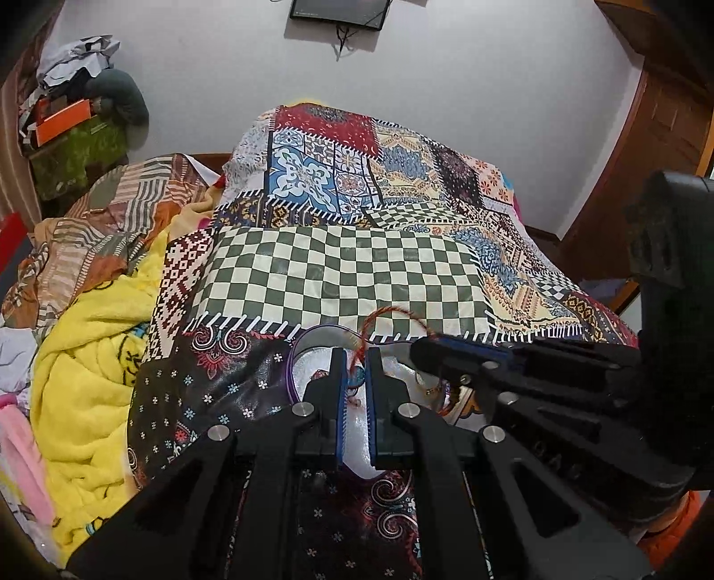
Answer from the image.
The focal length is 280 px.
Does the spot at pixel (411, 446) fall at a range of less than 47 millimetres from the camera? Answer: no
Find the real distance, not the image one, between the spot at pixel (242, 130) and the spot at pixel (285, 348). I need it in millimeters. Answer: It's about 1349 millimetres.
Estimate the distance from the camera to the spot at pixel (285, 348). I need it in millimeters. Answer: 183 millimetres, roughly.
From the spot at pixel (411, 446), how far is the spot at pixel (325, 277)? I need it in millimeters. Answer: They're about 173 millimetres apart.
